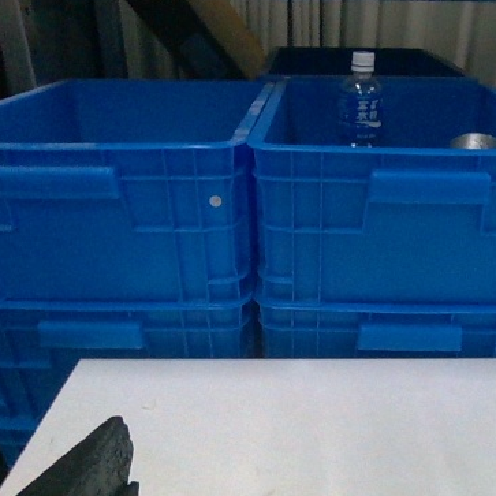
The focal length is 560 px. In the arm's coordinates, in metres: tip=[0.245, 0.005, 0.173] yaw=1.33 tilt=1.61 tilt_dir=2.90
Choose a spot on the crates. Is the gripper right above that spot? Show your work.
Crates: at (426, 219)
Going straight down, the gripper lands: below the image
Error right in the image ≈ 0.095 m
Error up in the image ≈ 0.405 m
Image right, in the arm's axes = (cos(yaw), sin(yaw)) = (cos(1.33), sin(1.33)) = (0.238, 0.971)
Image up, in the arm's axes = (-sin(yaw), cos(yaw)) = (-0.971, 0.238)
Move = error right × image right + error up × image up = 0.095 × (0.238, 0.971) + 0.405 × (-0.971, 0.238) = (-0.371, 0.189) m
Target = tip + move = (0.245, 0.005) + (-0.371, 0.189) = (-0.126, 0.194) m
Length of the move = √((-0.371)² + 0.189²) = 0.416 m
Lined up (within 0.02 m)? 0.416 ≥ 0.02, so no
